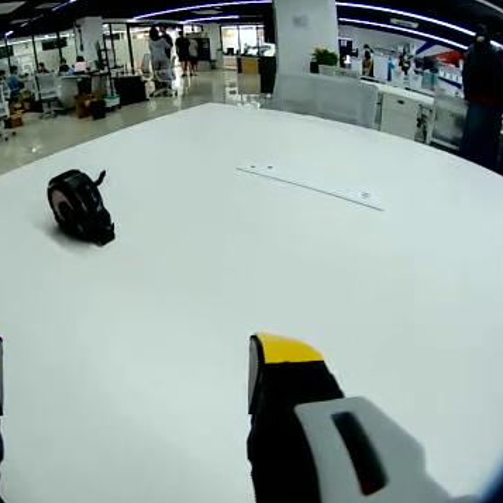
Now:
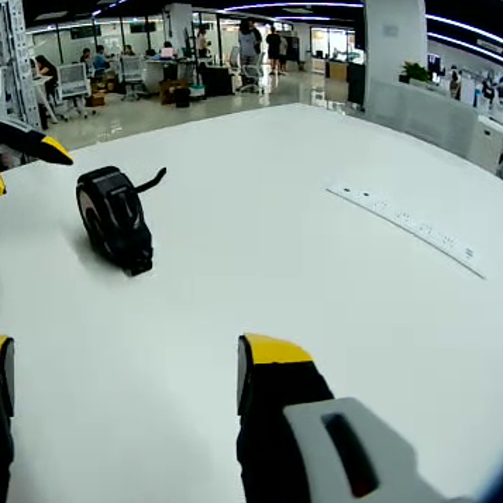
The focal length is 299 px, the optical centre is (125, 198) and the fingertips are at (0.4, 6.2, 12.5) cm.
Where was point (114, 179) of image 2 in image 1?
[79, 178]
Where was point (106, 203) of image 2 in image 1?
[76, 195]
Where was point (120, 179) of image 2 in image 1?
[83, 177]
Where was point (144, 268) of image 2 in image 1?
[110, 238]
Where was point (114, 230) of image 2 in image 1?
[85, 214]
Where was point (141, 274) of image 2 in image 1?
[108, 243]
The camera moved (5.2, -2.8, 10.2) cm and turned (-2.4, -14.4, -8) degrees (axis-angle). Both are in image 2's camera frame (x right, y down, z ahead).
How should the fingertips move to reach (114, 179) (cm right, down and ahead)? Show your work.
In image 1: (79, 178)
Lens distortion: small
With the camera's turn undone = (79, 178) rotated by (2.4, 14.4, 8) degrees = (158, 165)
Shift in x = 158 - 114 = 44 px
Pixels from centre = 158 - 125 = 33 px
Depth = (focal length * move right - pixels from centre * move ahead) / shift = (299 * 5.2 - 33 * 10.2) / 44 = (1554.8 - 336.6) / 44 = 1218.2 / 44 = 27.7 cm
Right of the camera = (x - centre x) * depth / focal length = (114 - 125) * 27.7 / 299 = -1.0 cm
Down from the camera = (y - centre y) * depth / focal length = (179 - 198) * 27.7 / 299 = -1.8 cm
From the fingertips = (right, down, depth) - fingertips = (-1.0, -1.8, 27.7) - (0.4, 6.2, 12.5) = (-1.4, -8.0, 15.2) cm
Between the fingers? no
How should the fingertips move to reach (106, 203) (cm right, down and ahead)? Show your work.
In image 1: (76, 195)
Lens distortion: small
With the camera's turn undone = (76, 195) rotated by (2.4, 14.4, 8) degrees = (153, 181)
Shift in x = 153 - 106 = 47 px
Pixels from centre = 153 - 125 = 28 px
Depth = (focal length * move right - pixels from centre * move ahead) / shift = (299 * 5.2 - 28 * 10.2) / 47 = (1554.8 - 285.6) / 47 = 1269.2 / 47 = 27.0 cm
Right of the camera = (x - centre x) * depth / focal length = (106 - 125) * 27.0 / 299 = -1.7 cm
Down from the camera = (y - centre y) * depth / focal length = (203 - 198) * 27.0 / 299 = 0.5 cm
From the fingertips = (right, down, depth) - fingertips = (-1.7, 0.5, 27.0) - (0.4, 6.2, 12.5) = (-2.1, -5.7, 14.5) cm
Between the fingers? no
